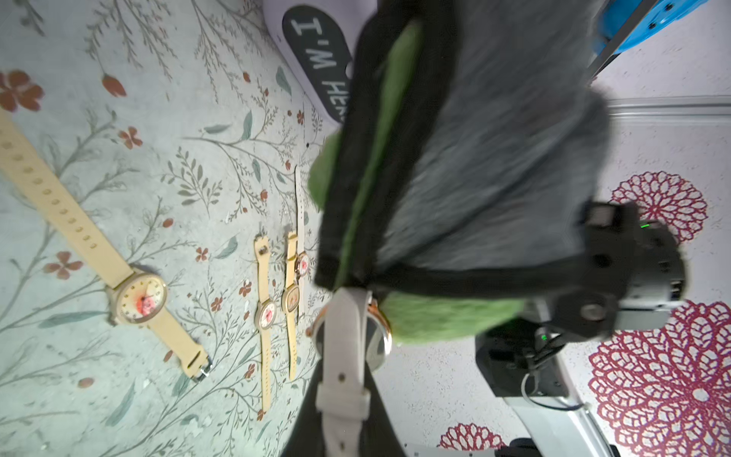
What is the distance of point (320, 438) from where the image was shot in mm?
59

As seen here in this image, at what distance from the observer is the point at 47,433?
135 mm

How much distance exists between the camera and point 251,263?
0.879ft

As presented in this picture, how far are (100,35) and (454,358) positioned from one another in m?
0.817

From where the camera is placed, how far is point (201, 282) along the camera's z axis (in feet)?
0.708

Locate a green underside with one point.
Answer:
(449,317)

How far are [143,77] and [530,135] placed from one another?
0.208 metres

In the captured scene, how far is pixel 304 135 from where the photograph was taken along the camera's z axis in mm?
328

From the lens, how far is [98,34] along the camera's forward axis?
5.41 inches

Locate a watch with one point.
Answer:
(343, 348)

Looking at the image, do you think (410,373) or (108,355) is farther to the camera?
(410,373)

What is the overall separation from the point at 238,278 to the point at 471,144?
24.5 centimetres

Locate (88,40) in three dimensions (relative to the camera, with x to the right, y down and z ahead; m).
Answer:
(-0.137, -0.092, 0.134)

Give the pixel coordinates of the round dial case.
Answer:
[378,340]

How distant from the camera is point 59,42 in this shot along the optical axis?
0.410 ft

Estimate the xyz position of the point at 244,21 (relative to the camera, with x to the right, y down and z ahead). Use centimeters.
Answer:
(-8.9, -16.6, 22.1)

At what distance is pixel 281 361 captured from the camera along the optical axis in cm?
34.1

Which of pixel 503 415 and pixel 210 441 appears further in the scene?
pixel 503 415

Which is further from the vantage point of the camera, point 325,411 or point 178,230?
point 178,230

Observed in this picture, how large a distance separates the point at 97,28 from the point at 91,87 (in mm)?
30
